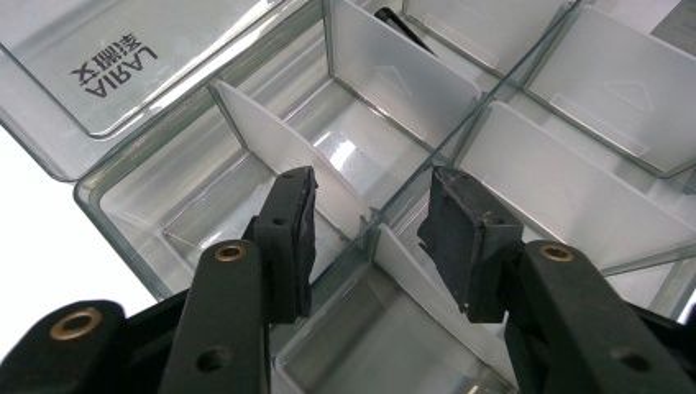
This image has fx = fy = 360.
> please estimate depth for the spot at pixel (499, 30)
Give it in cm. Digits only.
13.9
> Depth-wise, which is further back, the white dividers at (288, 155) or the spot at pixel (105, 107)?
spot at pixel (105, 107)
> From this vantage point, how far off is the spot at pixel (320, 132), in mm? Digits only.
146
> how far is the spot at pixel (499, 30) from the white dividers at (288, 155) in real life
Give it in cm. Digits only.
9.9
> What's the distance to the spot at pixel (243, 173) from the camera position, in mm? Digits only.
140
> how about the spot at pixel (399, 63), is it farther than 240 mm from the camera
No.
